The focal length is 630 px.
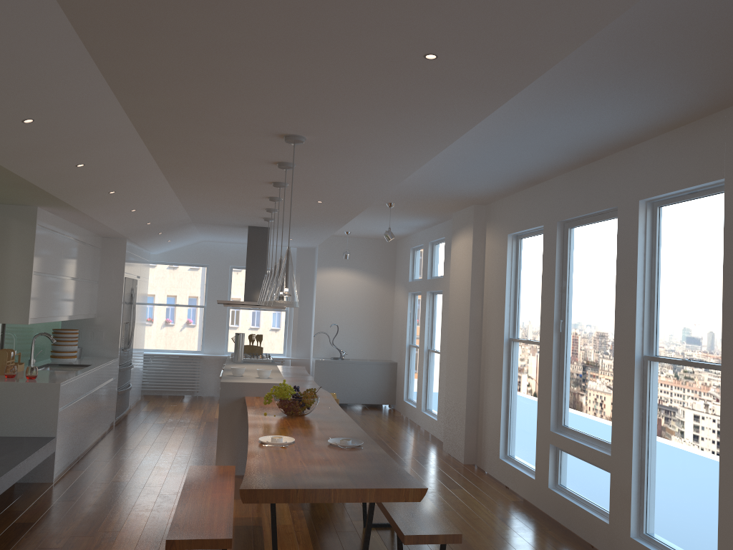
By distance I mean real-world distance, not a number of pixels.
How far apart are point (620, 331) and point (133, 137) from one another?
131 inches

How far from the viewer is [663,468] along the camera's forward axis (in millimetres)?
3815

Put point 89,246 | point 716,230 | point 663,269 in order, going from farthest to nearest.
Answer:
point 89,246 > point 663,269 > point 716,230

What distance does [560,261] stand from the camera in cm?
514

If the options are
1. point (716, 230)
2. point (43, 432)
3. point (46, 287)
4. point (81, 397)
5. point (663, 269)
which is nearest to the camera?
point (716, 230)

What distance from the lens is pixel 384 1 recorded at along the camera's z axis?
202 cm

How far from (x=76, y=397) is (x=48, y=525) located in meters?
1.75

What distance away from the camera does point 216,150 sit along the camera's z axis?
162 inches

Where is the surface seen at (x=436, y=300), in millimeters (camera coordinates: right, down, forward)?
(949, 345, 8629)

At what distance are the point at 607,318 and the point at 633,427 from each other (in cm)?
82

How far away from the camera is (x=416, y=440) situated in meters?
7.68

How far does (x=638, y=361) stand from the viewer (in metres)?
4.04

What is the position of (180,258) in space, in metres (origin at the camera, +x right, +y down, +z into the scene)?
(-3.05, -0.28, 10.41)

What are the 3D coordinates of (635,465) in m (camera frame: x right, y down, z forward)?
(1.69, 1.20, 4.00)

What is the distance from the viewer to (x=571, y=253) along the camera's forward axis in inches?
199

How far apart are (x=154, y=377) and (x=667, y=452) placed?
8234 mm

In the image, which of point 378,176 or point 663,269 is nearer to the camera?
point 663,269

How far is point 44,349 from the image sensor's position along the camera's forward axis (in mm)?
7049

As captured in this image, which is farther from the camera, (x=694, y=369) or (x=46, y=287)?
(x=46, y=287)

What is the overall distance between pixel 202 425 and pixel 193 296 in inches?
125

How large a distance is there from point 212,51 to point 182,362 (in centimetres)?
853

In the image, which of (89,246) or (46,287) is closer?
(46,287)

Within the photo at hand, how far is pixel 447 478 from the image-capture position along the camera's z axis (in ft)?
19.5
